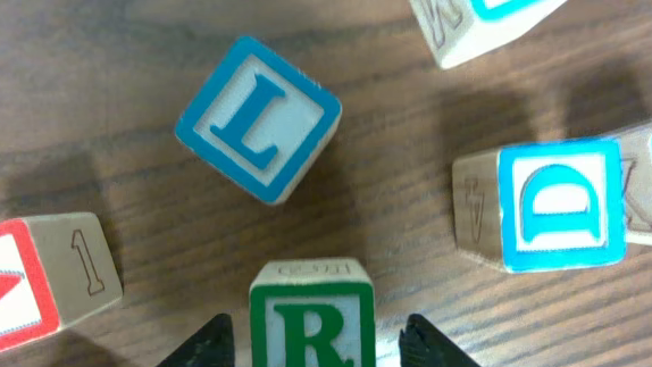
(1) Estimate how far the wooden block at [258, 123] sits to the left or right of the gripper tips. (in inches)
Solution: 0.5 in left.
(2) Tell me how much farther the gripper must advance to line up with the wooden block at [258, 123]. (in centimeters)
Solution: 1.7 cm.
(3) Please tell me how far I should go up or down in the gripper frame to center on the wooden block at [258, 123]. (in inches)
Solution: 2.0 in up.
